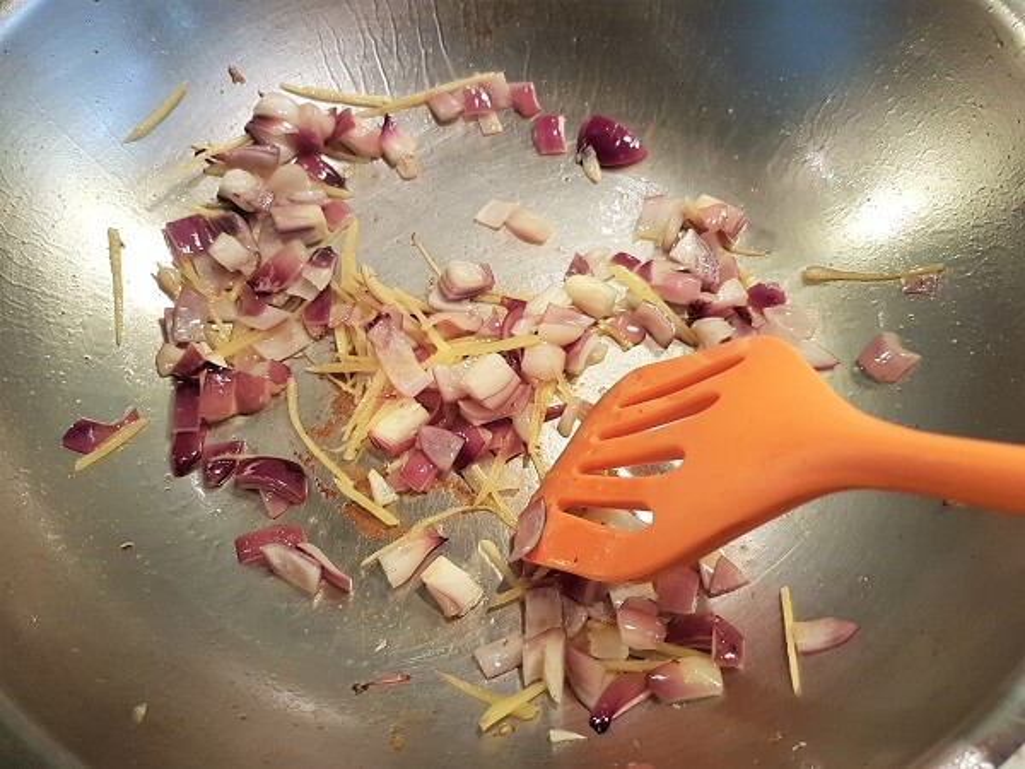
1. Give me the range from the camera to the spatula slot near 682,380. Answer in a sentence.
From where the picture was taken, the spatula slot near 682,380 is about 40.8 centimeters away.
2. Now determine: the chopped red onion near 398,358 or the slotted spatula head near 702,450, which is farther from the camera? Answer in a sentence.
For the chopped red onion near 398,358 versus the slotted spatula head near 702,450, the deeper object is the chopped red onion.
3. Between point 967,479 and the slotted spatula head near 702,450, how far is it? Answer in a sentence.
The Euclidean distance from the slotted spatula head near 702,450 to point 967,479 measures 6.9 centimeters.
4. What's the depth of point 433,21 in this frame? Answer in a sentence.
In camera coordinates, point 433,21 has a depth of 50.7 centimeters.
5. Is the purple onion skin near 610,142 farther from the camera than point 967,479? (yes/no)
Yes
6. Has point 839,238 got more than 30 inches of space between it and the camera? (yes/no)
No
